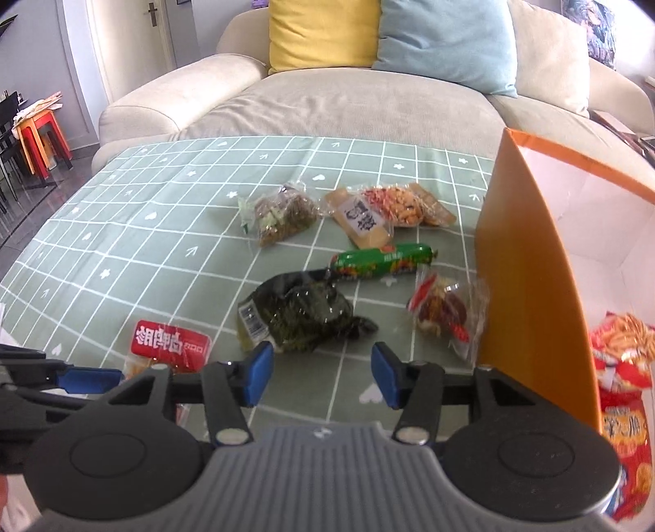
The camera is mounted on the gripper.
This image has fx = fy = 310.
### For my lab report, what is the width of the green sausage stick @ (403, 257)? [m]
Roughly 0.022 m.

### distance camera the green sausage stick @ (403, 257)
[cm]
Roughly 24.0 cm.

